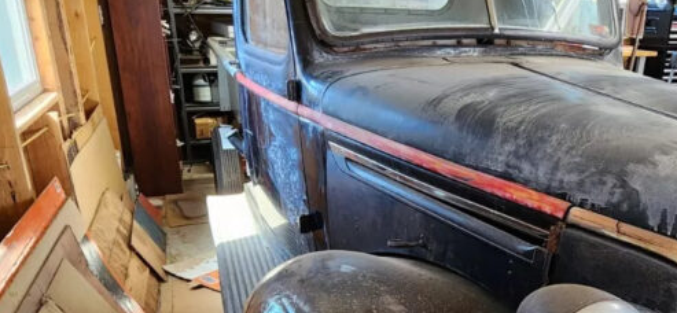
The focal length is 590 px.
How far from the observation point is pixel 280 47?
2.50m

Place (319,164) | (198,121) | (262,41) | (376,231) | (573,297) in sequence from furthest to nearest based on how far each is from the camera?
(198,121) → (262,41) → (319,164) → (376,231) → (573,297)

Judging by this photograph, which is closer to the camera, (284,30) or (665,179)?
(665,179)

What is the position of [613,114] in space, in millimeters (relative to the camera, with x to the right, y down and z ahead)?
(641, -98, 1327)

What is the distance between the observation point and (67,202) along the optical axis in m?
2.76

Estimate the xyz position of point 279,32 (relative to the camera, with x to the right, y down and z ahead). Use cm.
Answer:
(-22, -49, 251)

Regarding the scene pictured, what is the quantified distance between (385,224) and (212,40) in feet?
15.6

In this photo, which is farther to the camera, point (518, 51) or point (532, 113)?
point (518, 51)

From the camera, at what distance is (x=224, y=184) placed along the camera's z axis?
5.14 metres

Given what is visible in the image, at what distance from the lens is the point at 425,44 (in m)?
2.19

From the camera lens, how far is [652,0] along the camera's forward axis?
847cm

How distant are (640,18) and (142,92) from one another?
389 cm

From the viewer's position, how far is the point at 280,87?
8.19ft

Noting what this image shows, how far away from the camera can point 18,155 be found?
2401mm

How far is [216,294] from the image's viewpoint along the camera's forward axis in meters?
3.65

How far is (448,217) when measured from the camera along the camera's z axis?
5.09 feet

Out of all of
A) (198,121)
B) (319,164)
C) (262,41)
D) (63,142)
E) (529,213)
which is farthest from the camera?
(198,121)

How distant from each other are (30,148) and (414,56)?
1753 millimetres

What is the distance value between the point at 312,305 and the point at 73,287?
1.50 meters

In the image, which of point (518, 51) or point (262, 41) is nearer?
point (518, 51)

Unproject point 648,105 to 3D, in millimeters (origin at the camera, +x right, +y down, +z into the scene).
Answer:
(784, -131, 1429)

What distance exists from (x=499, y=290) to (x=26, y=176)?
6.20 ft

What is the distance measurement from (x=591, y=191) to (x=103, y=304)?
2077mm
